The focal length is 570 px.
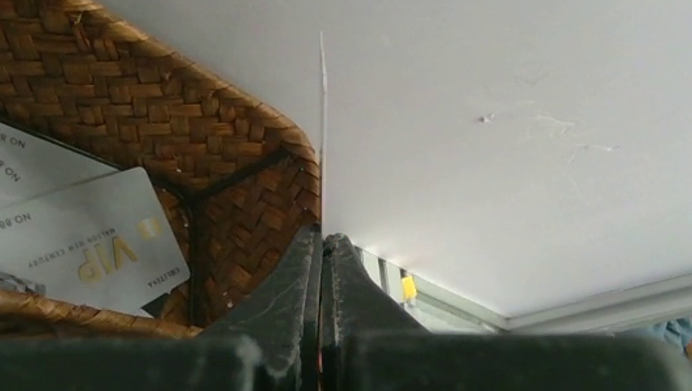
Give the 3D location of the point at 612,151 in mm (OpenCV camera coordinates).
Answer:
(145, -24, 309)

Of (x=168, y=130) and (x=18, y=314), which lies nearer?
(x=18, y=314)

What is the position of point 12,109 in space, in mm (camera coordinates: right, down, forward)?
(-121, -31, 201)

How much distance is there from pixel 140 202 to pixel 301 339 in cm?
18.0

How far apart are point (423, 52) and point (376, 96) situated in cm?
3.2

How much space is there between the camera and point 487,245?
414mm

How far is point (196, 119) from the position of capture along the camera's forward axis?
216mm

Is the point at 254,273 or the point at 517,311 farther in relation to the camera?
the point at 517,311

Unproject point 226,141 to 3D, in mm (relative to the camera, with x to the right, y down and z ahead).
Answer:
(-49, -22, 231)

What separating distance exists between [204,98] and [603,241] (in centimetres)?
33.5

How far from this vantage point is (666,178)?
34.5cm

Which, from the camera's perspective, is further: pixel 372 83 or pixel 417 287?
pixel 417 287

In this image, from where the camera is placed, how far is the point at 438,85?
24.5 cm

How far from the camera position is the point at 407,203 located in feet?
1.123

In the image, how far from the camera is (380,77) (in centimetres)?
23.6

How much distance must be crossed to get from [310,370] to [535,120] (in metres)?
0.237

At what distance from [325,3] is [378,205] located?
6.46 inches

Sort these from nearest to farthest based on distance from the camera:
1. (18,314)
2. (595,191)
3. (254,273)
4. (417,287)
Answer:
1. (18,314)
2. (254,273)
3. (595,191)
4. (417,287)

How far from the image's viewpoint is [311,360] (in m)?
0.071

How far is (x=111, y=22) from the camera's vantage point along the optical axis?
0.543ft

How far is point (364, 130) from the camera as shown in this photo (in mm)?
269

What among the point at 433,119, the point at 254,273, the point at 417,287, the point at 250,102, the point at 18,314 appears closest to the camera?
the point at 18,314
